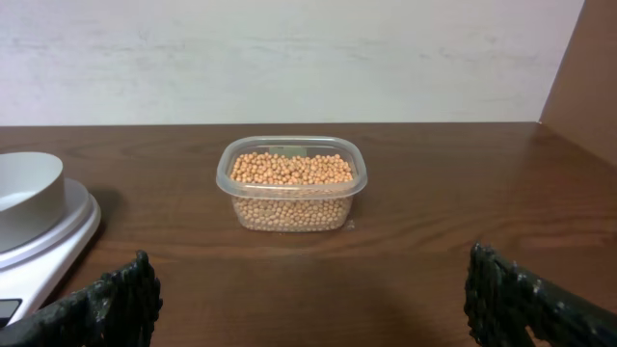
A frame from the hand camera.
Question: From the tips of the fingers, how far forward along the approach axis is the bowl at pixel (31,169)? Use a full sentence.
Answer: The bowl at pixel (31,169) lies ahead of the gripper tips, along the gripper axis, by 9 inches.

Question: Compute the distance along the gripper's forward axis from the finger tips to the scale at pixel (35,263). Use a full sentence.
Answer: The forward distance from the fingertips along the gripper's axis to the scale at pixel (35,263) is 6 inches.

Question: Which way should I jog the tool to line it up with the scale at pixel (35,263), left or right? Use a full sentence.
Answer: To center on the scale at pixel (35,263), the arm must translate left.

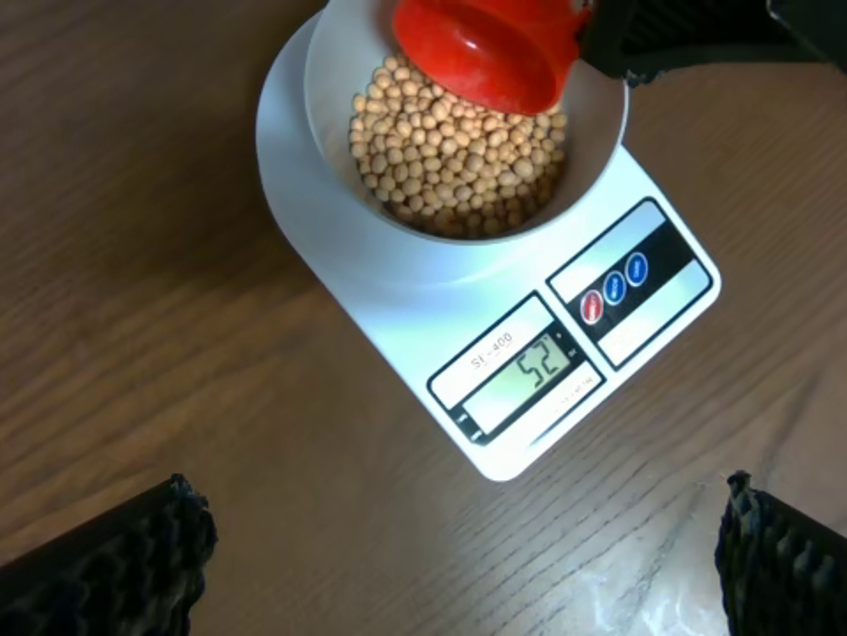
Question: From the tips of the fingers, how far forward along the approach axis is the white bowl at pixel (353,41)? Use a full sentence.
Answer: The white bowl at pixel (353,41) lies ahead of the gripper tips, along the gripper axis, by 7 inches.

Question: Compute the distance along the gripper's forward axis from the finger tips to the scoop at pixel (494,46). Use a full sentence.
Answer: The forward distance from the fingertips along the gripper's axis to the scoop at pixel (494,46) is 6 inches.

Question: Which way should I jog the tool to line it up with the white bowl at pixel (353,41), left or right? Use a full sentence.
Answer: To center on the white bowl at pixel (353,41), the arm must translate left.

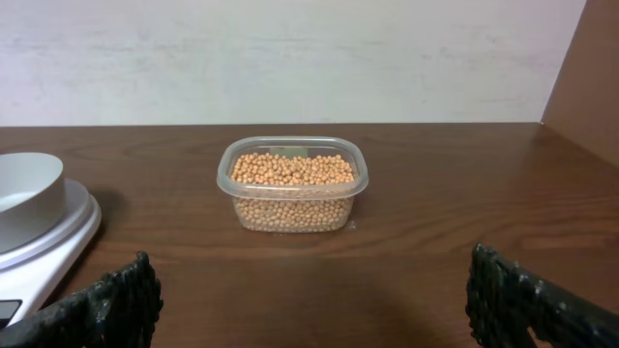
Question: From the tips of the fingers, how far forward along the approach axis is the scale at pixel (35,264)? Use a full sentence.
Answer: The scale at pixel (35,264) lies ahead of the gripper tips, along the gripper axis, by 6 inches.

Question: Compute the distance along the gripper's forward axis from the finger tips to the bowl at pixel (33,203). Use a full sentence.
Answer: The forward distance from the fingertips along the gripper's axis to the bowl at pixel (33,203) is 6 inches.

Question: Which way should I jog the tool to line it up with the bowl at pixel (33,203), left or right? Use a full sentence.
Answer: To center on the bowl at pixel (33,203), the arm must translate left.

